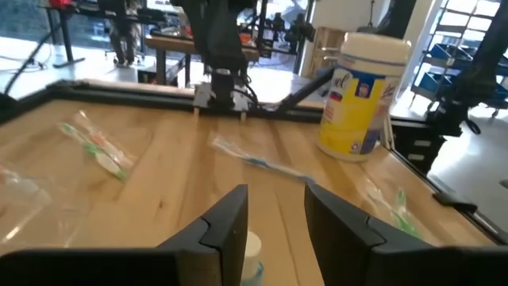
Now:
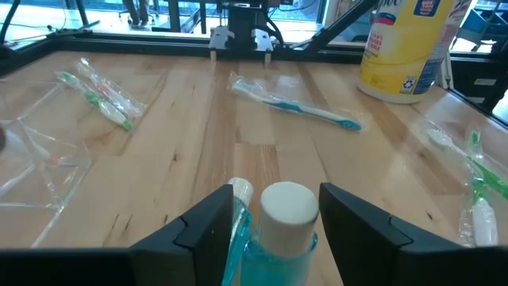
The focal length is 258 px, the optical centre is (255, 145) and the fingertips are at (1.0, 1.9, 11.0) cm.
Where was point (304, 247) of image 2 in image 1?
[252, 273]
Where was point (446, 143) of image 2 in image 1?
[378, 198]
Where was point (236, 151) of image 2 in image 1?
[212, 200]
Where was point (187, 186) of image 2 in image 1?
[171, 229]
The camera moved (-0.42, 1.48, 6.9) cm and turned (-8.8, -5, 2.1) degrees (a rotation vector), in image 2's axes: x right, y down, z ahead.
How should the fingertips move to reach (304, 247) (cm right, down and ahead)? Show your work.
In image 1: (252, 273)
Lens distortion: small
Without the rotation = (252, 273) rotated by (8.8, 5, -2.1) degrees = (278, 227)
Shift in x = 278 - 304 = -26 px
Pixels from centre = 278 - 255 = 23 px
Depth = (focal length * move right - pixels from centre * move ahead) / shift = (258 * (-0.42) - 23 * 6.9) / (-26) = (-108.36 - 158.7) / (-26) = -267.06 / (-26) = 10.3 cm
Right of the camera = (x - centre x) * depth / focal length = (304 - 255) * 10.3 / 258 = 2.0 cm
Down from the camera = (y - centre y) * depth / focal length = (247 - 145) * 10.3 / 258 = 4.1 cm
Offset = (right, down, depth) - fingertips = (2.0, 4.1, 10.3) - (1.0, 1.9, 11.0) = (1.0, 2.2, -0.7) cm
Between the fingers? no
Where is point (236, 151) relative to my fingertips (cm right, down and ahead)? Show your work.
In image 1: (212, 200)
Lens distortion: small
Without the rotation = (212, 200) rotated by (8.8, 5, -2.1) degrees = (237, 160)
Shift in y = 160 - 151 = 9 px, too small to triangulate
Depth by eye: about 26.8 cm
Right of the camera = (x - centre x) * depth / focal length = (236 - 255) * 26.8 / 258 = -2.0 cm
Down from the camera = (y - centre y) * depth / focal length = (151 - 145) * 26.8 / 258 = 0.6 cm
Offset = (right, down, depth) - fingertips = (-2.0, 0.6, 26.8) - (1.0, 1.9, 11.0) = (-3.0, -1.3, 15.8) cm
Between the fingers? no
